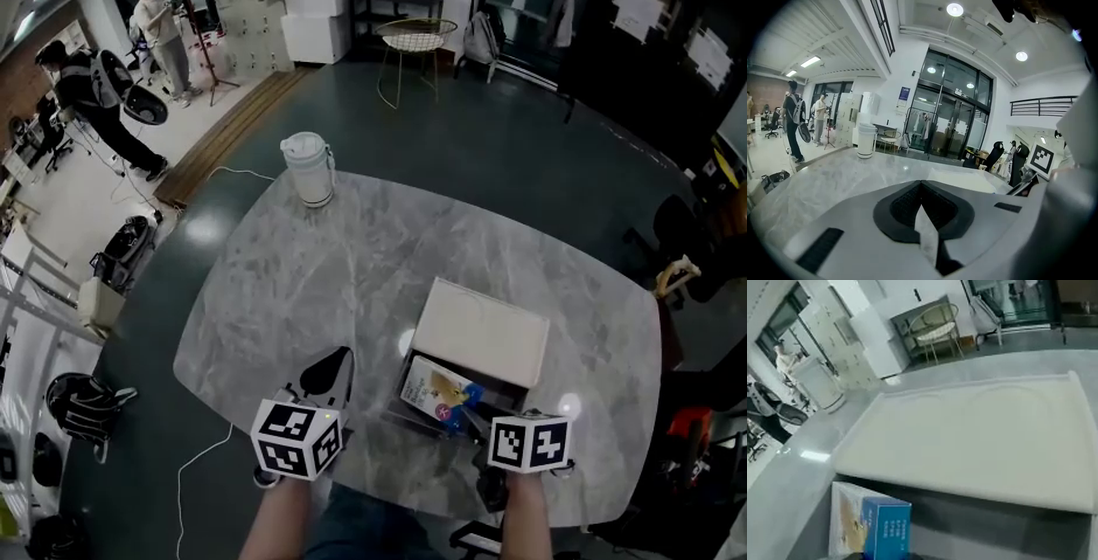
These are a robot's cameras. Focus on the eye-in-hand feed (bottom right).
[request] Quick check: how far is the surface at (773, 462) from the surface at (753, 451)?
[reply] 503.5 cm.
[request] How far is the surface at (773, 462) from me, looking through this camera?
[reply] 45.9 cm.
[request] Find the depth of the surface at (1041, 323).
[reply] 224.5 cm.
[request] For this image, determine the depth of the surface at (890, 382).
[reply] 54.0 cm.
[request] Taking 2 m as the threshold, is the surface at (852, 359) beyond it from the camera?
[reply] Yes.
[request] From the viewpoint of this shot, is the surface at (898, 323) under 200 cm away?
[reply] No.
